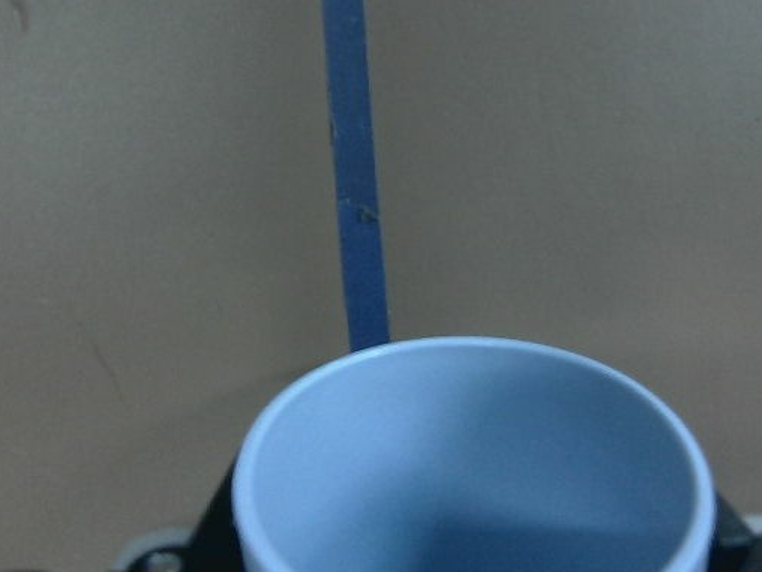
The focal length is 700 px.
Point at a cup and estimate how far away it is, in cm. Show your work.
Pixel: (443, 452)
Edges: (240, 454), (702, 454)
Size in the image = 702 - 240 = 462 px
Actual size: about 8.7 cm
Depth = focal length * actual size / size in the image = 700 * 8.7 / 462 = 13.2 cm
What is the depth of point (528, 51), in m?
0.175
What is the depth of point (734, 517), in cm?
11.2
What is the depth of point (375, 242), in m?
0.170
